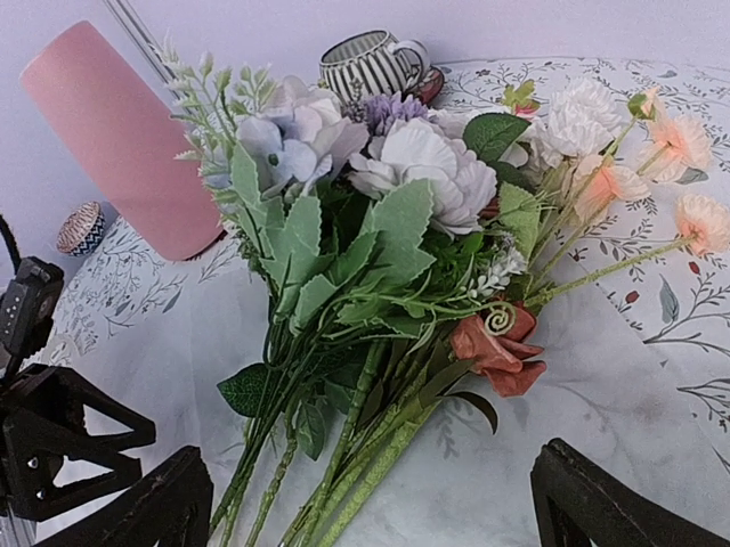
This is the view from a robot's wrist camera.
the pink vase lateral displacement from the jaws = left by 9 in
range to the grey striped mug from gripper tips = 15 in
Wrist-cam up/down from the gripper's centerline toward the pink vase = up
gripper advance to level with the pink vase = 10 in
